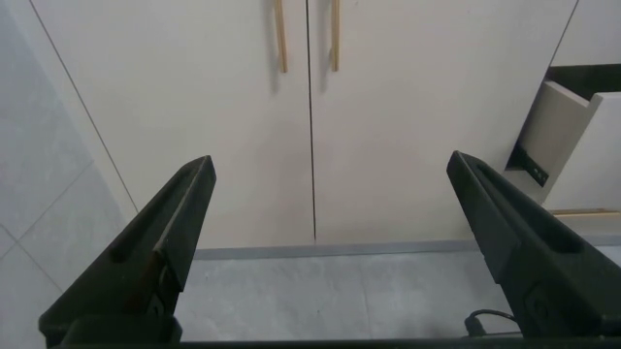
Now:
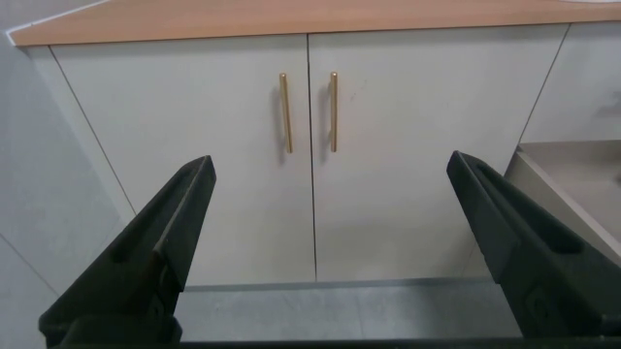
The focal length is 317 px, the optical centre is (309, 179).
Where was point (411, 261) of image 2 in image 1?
[421, 220]
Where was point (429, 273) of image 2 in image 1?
[439, 236]
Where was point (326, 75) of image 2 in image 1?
out of view
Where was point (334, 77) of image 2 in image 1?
out of view
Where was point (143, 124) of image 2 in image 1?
[114, 38]
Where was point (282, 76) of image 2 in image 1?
out of view
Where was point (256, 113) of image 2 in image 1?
[245, 23]
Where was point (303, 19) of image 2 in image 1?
out of view
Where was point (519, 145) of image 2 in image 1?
[549, 72]
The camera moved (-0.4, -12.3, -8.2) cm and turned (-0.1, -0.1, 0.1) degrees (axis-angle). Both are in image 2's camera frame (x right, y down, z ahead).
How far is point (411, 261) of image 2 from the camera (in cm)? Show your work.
In image 1: (421, 220)
Lens distortion: small
Corrected for the turn = (421, 220) rotated by (0.1, 0.1, -0.1) degrees = (422, 219)
Parallax in y = 219 - 261 = -42 px
Pixels from centre = 219 - 179 = 40 px
Depth = (focal length * move down - pixels from centre * move ahead) / parallax = (317 * (-12.3) - 40 * (-8.2)) / (-42) = (-3899.1 - (-328)) / (-42) = -3571.1 / (-42) = 85.0 cm
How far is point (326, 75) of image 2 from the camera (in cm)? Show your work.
In image 1: out of view, so can't triangulate
Estimated depth: about 52.0 cm
